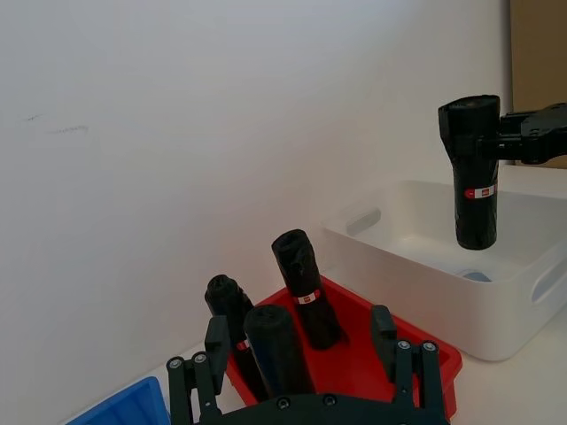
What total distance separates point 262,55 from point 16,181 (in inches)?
13.88

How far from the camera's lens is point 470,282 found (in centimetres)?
32.5

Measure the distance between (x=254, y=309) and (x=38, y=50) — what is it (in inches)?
14.48

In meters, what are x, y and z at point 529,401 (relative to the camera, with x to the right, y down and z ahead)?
(0.229, 0.182, 0.324)

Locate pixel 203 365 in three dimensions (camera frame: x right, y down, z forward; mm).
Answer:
(-36, 70, 155)

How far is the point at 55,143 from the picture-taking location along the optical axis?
0.404 metres

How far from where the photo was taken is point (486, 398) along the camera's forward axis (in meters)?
0.335

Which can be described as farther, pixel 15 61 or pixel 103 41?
pixel 103 41

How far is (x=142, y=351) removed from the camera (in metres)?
0.496

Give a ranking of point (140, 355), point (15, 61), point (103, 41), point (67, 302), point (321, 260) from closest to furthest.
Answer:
point (15, 61) → point (103, 41) → point (67, 302) → point (140, 355) → point (321, 260)

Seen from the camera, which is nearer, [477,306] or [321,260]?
[477,306]

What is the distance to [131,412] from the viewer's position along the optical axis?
0.384 m

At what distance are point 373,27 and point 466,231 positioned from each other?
0.400 meters

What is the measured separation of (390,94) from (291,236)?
0.375 meters

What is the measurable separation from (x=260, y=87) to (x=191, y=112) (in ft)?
0.364

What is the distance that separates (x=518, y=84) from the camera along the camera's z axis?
748mm

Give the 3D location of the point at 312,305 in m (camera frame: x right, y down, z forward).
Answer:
(0.033, 0.118, 0.418)

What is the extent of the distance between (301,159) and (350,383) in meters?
0.332

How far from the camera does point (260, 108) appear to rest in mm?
519

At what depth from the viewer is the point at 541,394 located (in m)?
0.327

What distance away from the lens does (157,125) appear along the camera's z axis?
45.4cm

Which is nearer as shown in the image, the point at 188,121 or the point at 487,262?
the point at 188,121

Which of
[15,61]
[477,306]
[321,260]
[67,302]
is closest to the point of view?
[477,306]
